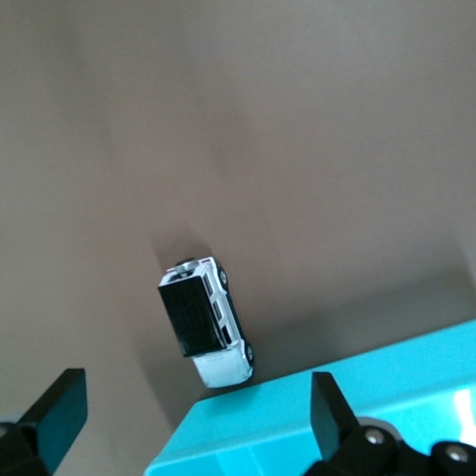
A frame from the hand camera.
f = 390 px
- Distance between end-effector fingertips and the turquoise bin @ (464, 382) in millimeters? Answer in JSON.
- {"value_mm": 193}
